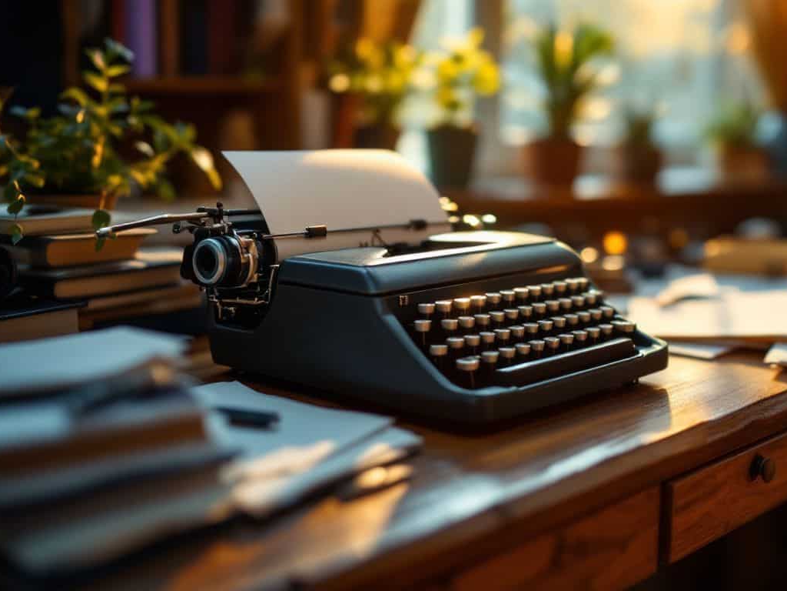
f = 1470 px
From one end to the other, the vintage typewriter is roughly 41.5 cm.
